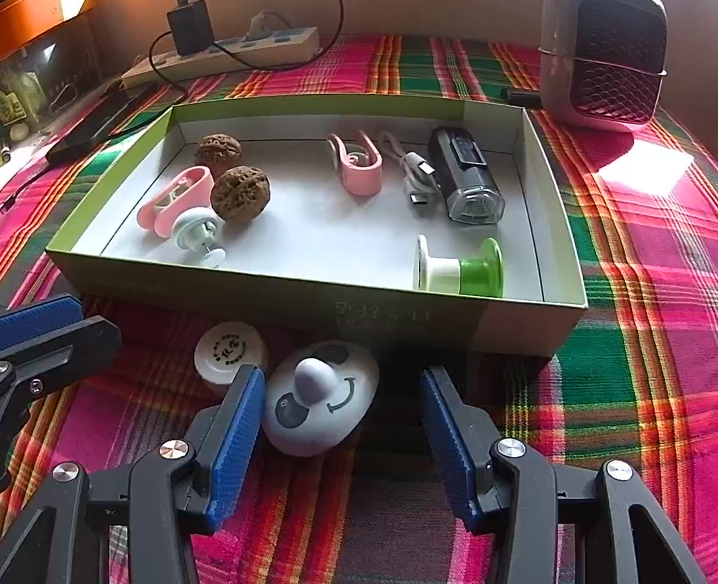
point <592, 293> camera range (centimeters): 15.6
point <134, 442> camera range (centimeters): 12.5
point <291, 81> camera range (centimeters): 31.9
